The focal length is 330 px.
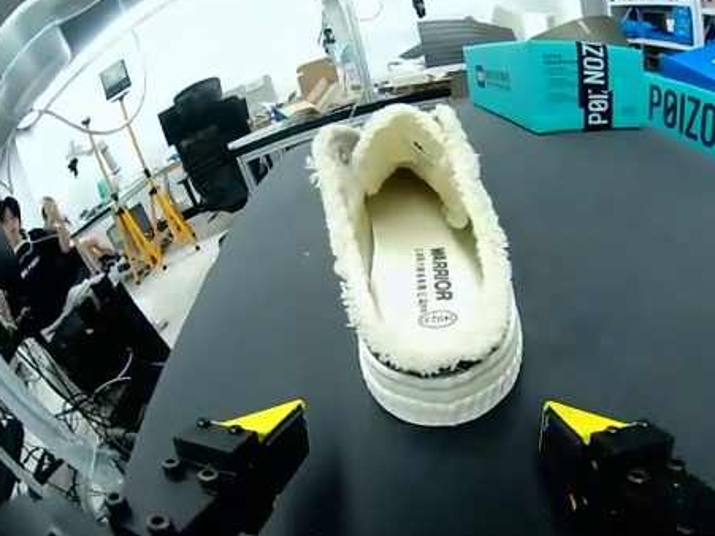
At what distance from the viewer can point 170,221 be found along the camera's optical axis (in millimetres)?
2969

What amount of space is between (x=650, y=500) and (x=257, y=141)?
154.2 cm

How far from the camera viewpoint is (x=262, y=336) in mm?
218

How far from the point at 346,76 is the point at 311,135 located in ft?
1.666

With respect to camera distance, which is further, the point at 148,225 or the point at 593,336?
the point at 148,225

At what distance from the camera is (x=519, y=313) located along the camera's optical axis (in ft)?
0.551

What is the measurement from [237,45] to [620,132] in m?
3.639

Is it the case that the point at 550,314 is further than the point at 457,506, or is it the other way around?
the point at 550,314

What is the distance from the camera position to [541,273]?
0.187 meters

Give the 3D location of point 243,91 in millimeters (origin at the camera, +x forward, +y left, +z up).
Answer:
(3025, 1276, 1834)

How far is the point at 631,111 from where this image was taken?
35.8cm

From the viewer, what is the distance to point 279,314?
0.759 ft

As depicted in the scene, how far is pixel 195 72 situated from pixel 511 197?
385.4cm

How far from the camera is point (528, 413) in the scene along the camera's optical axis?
0.396ft

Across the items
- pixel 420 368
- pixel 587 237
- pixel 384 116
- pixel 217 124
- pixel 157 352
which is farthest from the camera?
pixel 217 124

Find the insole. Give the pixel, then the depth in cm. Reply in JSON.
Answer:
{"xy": [424, 281], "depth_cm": 14.5}

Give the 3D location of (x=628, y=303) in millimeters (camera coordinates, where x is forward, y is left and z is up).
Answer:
(144, -153, -20)

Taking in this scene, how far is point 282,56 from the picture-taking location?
2.886 metres
